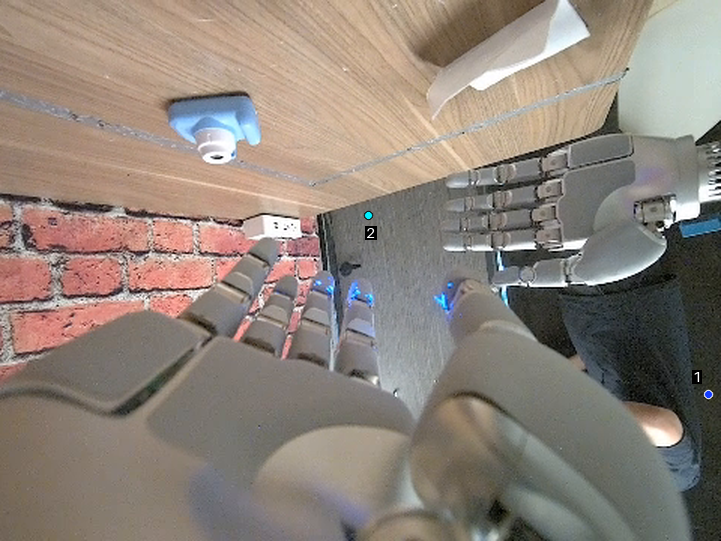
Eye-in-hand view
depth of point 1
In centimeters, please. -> About 145.7 cm.
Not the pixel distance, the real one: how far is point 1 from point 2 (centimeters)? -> About 173.1 cm.
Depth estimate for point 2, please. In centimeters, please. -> About 213.1 cm.
